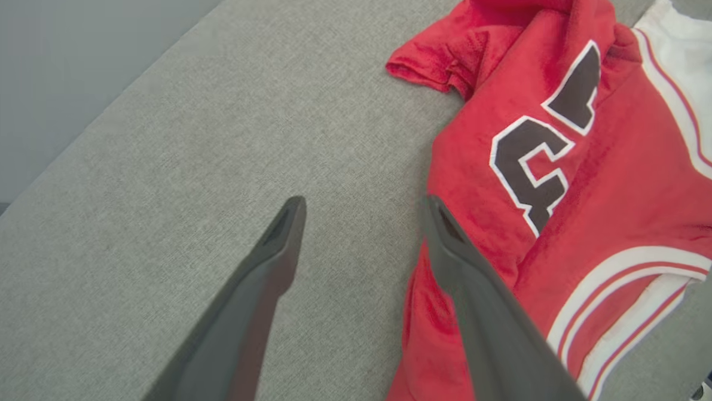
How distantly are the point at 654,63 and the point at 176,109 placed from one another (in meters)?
0.36

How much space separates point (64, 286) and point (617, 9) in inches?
18.76

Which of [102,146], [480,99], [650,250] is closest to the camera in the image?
[480,99]

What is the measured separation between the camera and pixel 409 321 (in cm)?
17.7

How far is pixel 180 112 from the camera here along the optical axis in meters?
0.23

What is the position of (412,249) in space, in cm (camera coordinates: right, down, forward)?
(3.7, 3.3, 19.7)

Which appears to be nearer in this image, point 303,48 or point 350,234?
point 350,234

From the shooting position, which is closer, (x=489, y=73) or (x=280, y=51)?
(x=489, y=73)

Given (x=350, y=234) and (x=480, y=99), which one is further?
(x=350, y=234)

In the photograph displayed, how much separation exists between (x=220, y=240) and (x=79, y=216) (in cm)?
12.3

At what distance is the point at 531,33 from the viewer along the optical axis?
163 mm

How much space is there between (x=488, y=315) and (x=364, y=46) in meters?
0.21

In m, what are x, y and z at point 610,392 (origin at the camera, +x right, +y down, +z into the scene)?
(0.170, 0.128, 0.193)

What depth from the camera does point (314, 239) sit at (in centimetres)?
20.0

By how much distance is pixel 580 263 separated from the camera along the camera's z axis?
0.19 m

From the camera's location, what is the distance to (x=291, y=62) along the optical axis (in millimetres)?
222

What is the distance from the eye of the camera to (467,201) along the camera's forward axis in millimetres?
161

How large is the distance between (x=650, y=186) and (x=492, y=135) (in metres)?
0.13

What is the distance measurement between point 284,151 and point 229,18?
143mm

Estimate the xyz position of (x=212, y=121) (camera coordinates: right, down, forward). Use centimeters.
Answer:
(-11.1, -6.1, 21.9)

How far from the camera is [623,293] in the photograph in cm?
19.0

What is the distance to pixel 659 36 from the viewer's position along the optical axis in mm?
209

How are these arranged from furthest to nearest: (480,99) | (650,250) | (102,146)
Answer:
(102,146)
(650,250)
(480,99)
